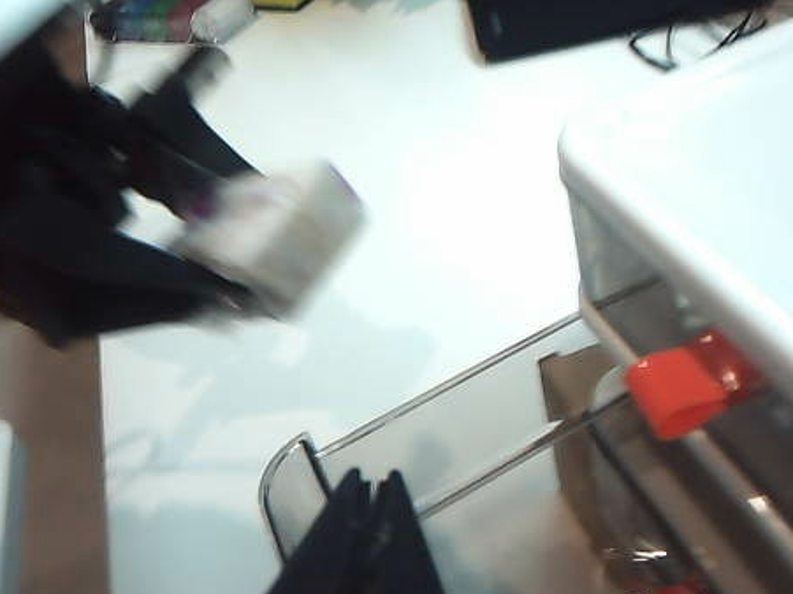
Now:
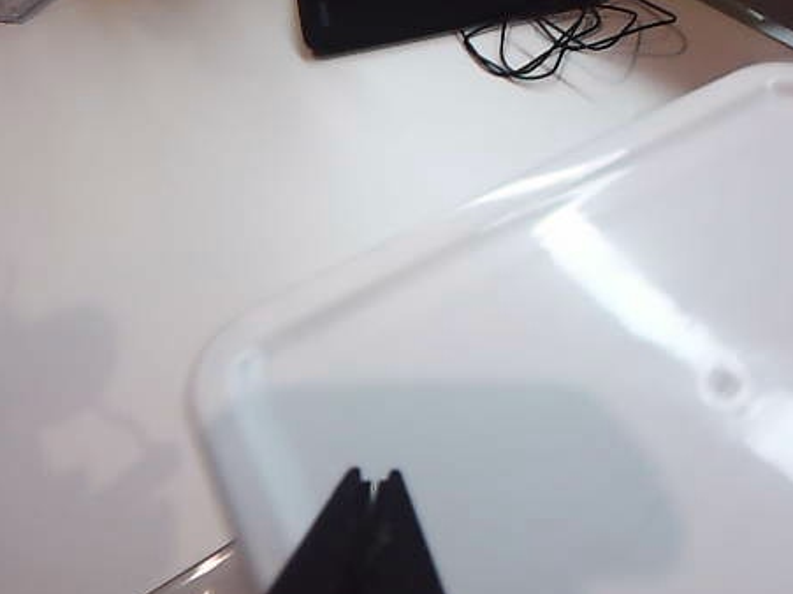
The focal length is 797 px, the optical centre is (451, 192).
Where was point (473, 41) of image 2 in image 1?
[640, 43]
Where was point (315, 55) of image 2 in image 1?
[488, 61]
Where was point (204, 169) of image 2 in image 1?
[394, 156]
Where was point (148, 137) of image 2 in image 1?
[342, 132]
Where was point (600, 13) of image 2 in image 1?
[766, 14]
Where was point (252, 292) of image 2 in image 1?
[447, 255]
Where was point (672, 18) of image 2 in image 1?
out of view
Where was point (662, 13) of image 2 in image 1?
out of view
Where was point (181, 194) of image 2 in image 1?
[376, 177]
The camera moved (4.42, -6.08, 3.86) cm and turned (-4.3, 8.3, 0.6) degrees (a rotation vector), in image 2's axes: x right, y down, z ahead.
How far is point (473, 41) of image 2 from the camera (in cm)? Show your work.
Same point in image 1: (640, 43)
Lens distortion: small
With the camera's turn undone = (640, 43) rotated by (4.3, -8.3, -0.6) degrees = (522, -17)
Parallax in y = -17 − 41 = -58 px
Pixels from centre = -17 − 192 = -209 px
Depth = (focal length × move down − pixels from centre × move ahead) / parallax = (797 × (-6.08) − (-209) × 3.86) / (-58) = (-4845.76 − (-806.74)) / (-58) = -4039.02 / (-58) = 69.6 cm
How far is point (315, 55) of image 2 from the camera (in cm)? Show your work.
Same point in image 1: (488, 61)
Lens distortion: small
With the camera's turn undone = (488, 61) rotated by (4.3, -8.3, -0.6) degrees = (370, -2)
Parallax in y = -2 − 55 = -57 px
Pixels from centre = -2 − 192 = -194 px
Depth = (focal length × move down − pixels from centre × move ahead) / parallax = (797 × (-6.08) − (-194) × 3.86) / (-57) = (-4845.76 − (-748.84)) / (-57) = -4096.92 / (-57) = 71.9 cm
